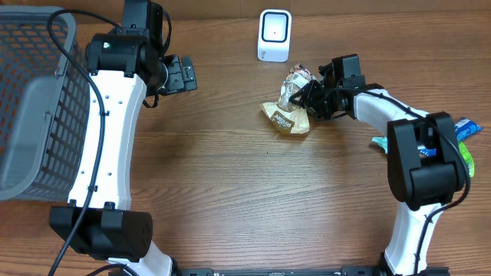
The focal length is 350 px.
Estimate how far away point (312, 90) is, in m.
0.864
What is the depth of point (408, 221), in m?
0.571
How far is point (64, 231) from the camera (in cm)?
42.3
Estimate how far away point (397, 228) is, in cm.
62.0
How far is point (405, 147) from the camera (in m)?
0.518
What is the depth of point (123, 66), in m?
0.458
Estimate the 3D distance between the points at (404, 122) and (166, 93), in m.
0.412
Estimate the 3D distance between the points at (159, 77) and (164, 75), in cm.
2.4
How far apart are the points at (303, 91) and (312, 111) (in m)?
0.063
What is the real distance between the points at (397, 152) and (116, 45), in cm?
42.7
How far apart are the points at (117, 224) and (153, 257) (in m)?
0.219
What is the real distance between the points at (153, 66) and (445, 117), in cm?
43.9
